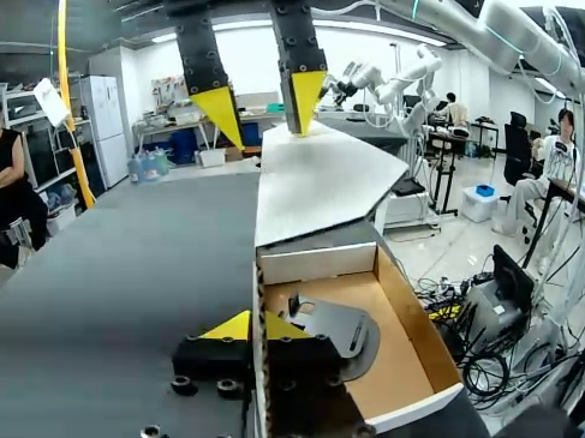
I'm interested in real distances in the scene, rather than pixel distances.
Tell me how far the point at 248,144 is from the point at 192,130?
3.445 ft

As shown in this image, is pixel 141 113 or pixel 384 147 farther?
pixel 141 113

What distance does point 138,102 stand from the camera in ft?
12.843

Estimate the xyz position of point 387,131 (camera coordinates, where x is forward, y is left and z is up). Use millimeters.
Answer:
(1501, -628, 562)

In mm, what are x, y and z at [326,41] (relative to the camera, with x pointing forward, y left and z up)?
(3986, -766, 3394)

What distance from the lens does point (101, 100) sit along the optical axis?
9.402ft

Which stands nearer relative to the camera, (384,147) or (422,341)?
(422,341)

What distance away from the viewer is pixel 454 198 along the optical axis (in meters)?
2.461

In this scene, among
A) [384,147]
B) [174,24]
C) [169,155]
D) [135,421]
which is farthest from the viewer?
[169,155]

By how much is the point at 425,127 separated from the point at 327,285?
195.9 centimetres

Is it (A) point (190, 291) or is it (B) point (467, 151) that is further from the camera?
(B) point (467, 151)

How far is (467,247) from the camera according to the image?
164.3 centimetres

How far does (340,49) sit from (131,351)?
5.308 metres

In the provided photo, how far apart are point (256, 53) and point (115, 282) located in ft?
15.920

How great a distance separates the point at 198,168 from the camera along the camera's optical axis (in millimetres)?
3875

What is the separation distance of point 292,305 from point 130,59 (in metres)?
5.423

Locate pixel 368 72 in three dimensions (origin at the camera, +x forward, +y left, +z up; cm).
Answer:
(121.6, -45.1, 81.6)

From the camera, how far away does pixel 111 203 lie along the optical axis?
0.564 meters

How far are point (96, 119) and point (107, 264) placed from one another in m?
3.950

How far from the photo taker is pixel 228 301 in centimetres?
26.2

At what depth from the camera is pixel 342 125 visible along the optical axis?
1.689 metres

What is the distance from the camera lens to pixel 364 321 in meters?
0.209

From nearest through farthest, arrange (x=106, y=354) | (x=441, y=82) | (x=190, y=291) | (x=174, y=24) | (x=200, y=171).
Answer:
(x=174, y=24), (x=106, y=354), (x=190, y=291), (x=200, y=171), (x=441, y=82)
